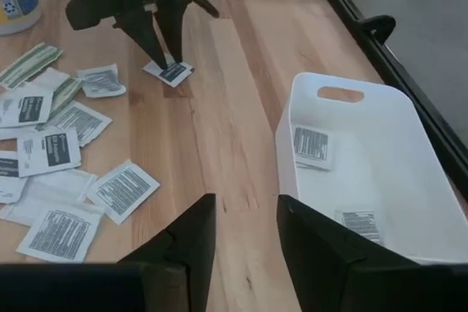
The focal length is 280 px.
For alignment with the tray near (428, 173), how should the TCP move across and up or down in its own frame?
191 mm right, then 58 mm down
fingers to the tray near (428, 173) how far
About 253 mm
